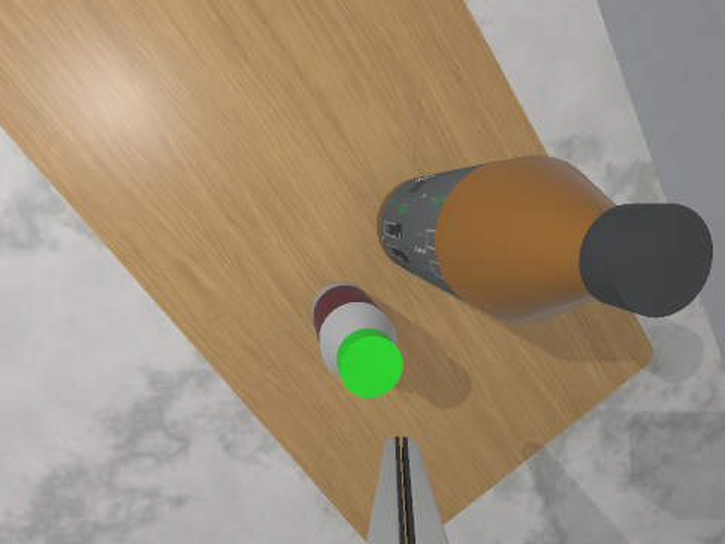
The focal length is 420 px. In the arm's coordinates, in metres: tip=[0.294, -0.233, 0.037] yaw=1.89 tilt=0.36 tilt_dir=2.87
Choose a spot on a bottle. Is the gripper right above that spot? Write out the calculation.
Bottle: pixel (357, 339)
Spot straight below the gripper: (360, 362)
Offset right in the picture ≈ -0.002 m
Offset up in the picture ≈ 0.010 m
Picture right, in the arm's axes = (cos(yaw), sin(yaw)) = (cos(1.89), sin(1.89)) = (-0.314, 0.949)
Picture up, in the arm's axes = (-sin(yaw), cos(yaw)) = (-0.949, -0.314)
Move = offset right · picture right + offset up · picture up = -0.002 · (-0.314, 0.949) + 0.010 · (-0.949, -0.314) = (-0.009, -0.005) m
Target = tip + move = (0.294, -0.233) + (-0.009, -0.005) = (0.285, -0.238) m
Distance to move = √((-0.009)² + (-0.005)²) = 0.010 m
Lined up (within 0.02 m)? 0.010 < 0.02, so yes
